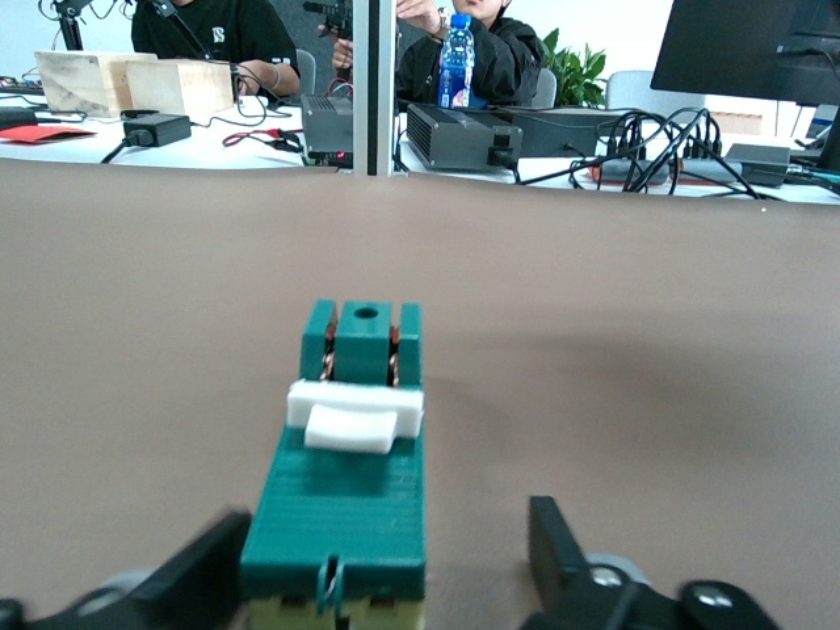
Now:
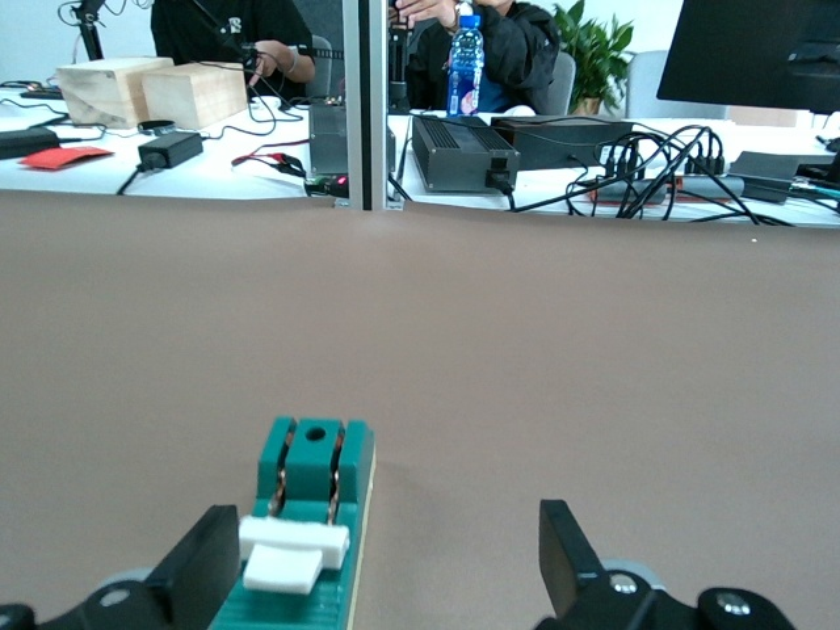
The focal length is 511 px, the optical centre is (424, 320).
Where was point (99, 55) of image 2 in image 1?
[79, 48]
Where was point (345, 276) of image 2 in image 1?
[357, 227]
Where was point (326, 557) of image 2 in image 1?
[401, 420]
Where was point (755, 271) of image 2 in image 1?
[772, 231]
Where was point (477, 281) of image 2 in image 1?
[495, 233]
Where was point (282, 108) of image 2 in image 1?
[270, 107]
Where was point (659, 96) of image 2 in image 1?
[653, 86]
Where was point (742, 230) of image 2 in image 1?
[750, 202]
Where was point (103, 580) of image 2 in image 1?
[106, 486]
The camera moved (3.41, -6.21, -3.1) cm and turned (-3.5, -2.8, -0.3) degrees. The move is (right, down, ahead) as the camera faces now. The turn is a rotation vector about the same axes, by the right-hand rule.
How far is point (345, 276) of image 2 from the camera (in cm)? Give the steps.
In image 1: (357, 227)
Lens distortion: small
With the camera's turn undone = (357, 227) rotated by (3.5, 2.8, 0.3) degrees = (382, 195)
Parallax in y = 195 - 276 = -81 px
Pixels from centre = 195 - 320 = -125 px
Depth = (focal length · move down - pixels from centre · move ahead) / parallax = (511 · (-6.21) - (-125) · (-3.1)) / (-81) = (-3173.31 - 387.5) / (-81) = -3560.81 / (-81) = 44.0 cm
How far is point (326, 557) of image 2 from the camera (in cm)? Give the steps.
In image 1: (401, 420)
Lens distortion: small
With the camera's turn undone = (401, 420) rotated by (3.5, 2.8, 0.3) degrees = (426, 388)
Parallax in y = 388 - 557 = -169 px
Pixels from centre = 388 - 320 = 68 px
Depth = (focal length · move down - pixels from centre · move ahead) / parallax = (511 · (-6.21) - 68 · (-3.1)) / (-169) = (-3173.31 - (-210.8)) / (-169) = -2962.51 / (-169) = 17.5 cm
